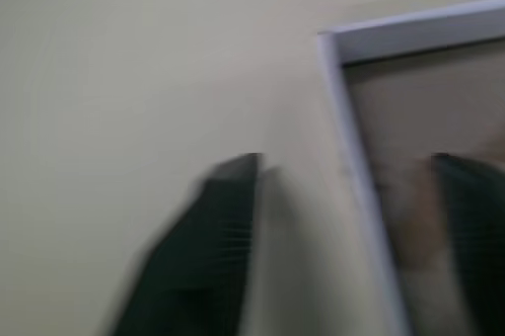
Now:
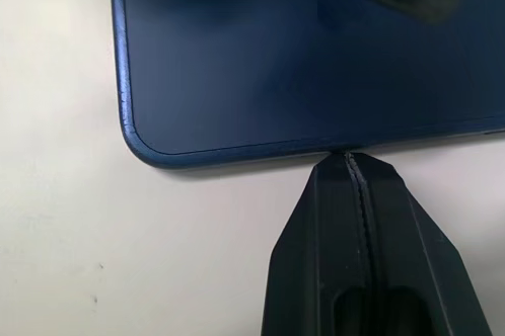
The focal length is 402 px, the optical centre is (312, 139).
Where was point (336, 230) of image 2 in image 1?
on the gripper
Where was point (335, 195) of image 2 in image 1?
on the gripper
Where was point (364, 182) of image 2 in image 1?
on the gripper
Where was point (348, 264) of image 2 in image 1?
on the gripper
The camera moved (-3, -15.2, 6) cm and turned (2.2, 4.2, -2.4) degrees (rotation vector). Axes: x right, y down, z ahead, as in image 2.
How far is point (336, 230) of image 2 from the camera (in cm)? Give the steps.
Same point in image 1: it moves with the camera, so can't triangulate
Estimated depth ≈ 6.4 cm
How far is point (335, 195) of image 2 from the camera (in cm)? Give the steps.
Same point in image 1: it moves with the camera, so can't triangulate
Estimated depth ≈ 7.1 cm
